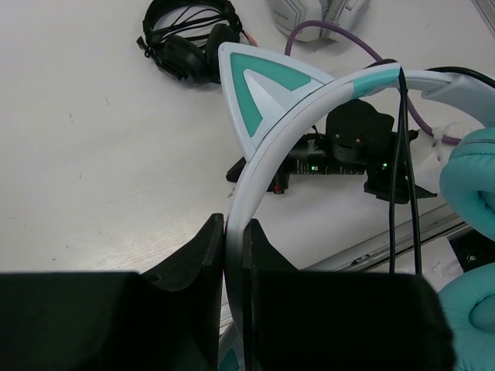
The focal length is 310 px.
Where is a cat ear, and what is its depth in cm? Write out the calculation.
Position in the image: (265, 83)
Edge pixels: (220, 47), (284, 114)
Apparent size = sqrt((284 - 220)^2 + (114 - 47)^2) = 93 px
Real size: about 4.0 cm
Depth = focal length * real size / apparent size = 310 * 4.0 / 93 = 13.3 cm
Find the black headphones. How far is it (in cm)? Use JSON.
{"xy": [181, 59], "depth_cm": 46.0}
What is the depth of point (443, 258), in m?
0.485
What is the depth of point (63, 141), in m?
0.488
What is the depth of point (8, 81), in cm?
50.1
